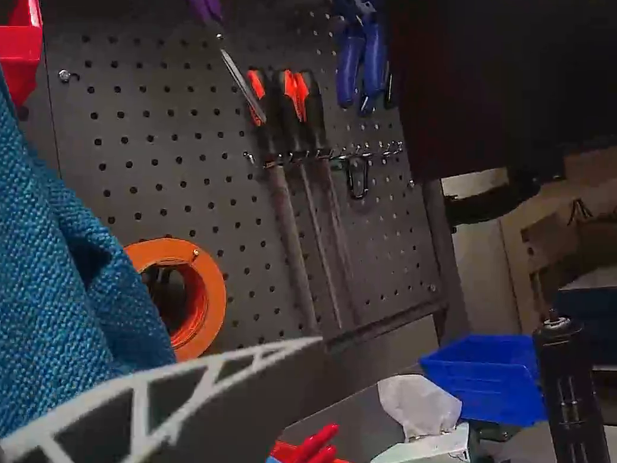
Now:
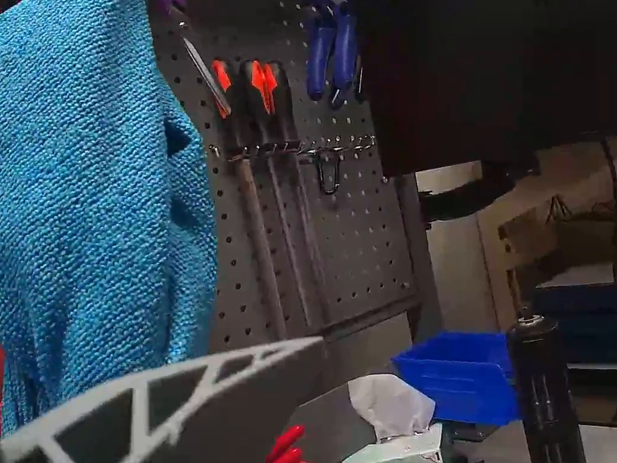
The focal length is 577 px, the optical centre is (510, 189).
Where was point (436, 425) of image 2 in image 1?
[463, 424]
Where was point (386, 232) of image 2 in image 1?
[413, 236]
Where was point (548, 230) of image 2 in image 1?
[570, 232]
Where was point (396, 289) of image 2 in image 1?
[423, 292]
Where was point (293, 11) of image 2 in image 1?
[322, 21]
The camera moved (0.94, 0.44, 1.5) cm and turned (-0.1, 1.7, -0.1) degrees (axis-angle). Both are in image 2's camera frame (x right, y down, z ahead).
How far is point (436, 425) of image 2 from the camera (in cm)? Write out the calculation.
Match in image 1: (463, 424)
Lens distortion: small
With the camera's turn undone = (463, 424) rotated by (0.1, -1.7, 0.1) degrees = (445, 423)
Parallax in x = 445 - 436 = 9 px, too small to triangulate
Estimated depth ~ 70.3 cm
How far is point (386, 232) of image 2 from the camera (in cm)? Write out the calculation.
Match in image 1: (413, 236)
Lens distortion: small
With the camera's turn undone = (413, 236) rotated by (0.1, -1.7, 0.1) degrees = (395, 235)
Parallax in x = 395 - 386 = 9 px, too small to triangulate
Estimated depth ~ 80.1 cm
